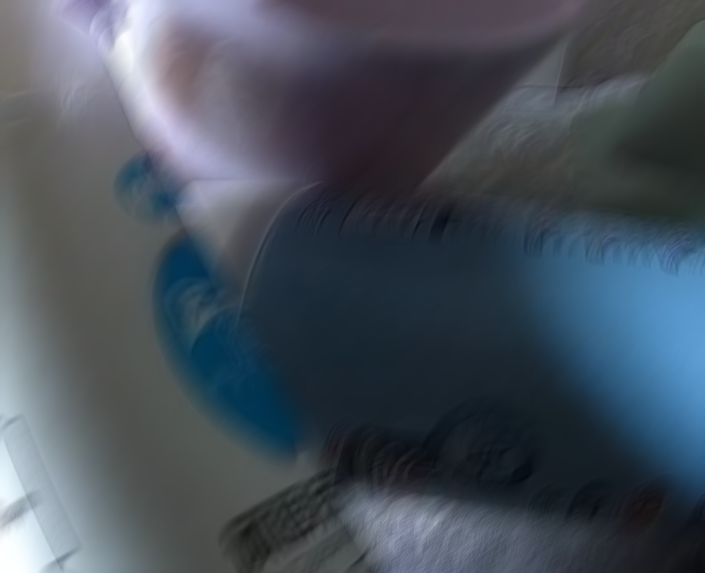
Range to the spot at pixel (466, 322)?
0.075 m.
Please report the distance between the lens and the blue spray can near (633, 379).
It's about 0.071 m away.
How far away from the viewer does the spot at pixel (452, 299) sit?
Looks like 0.076 m.
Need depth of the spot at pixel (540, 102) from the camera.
Looks like 0.204 m.
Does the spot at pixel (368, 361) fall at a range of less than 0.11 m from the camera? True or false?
true
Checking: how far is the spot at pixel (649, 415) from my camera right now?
Somewhere near 0.071 m.
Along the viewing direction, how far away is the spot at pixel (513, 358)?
Roughly 0.073 m.
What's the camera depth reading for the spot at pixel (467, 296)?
Its depth is about 0.076 m.
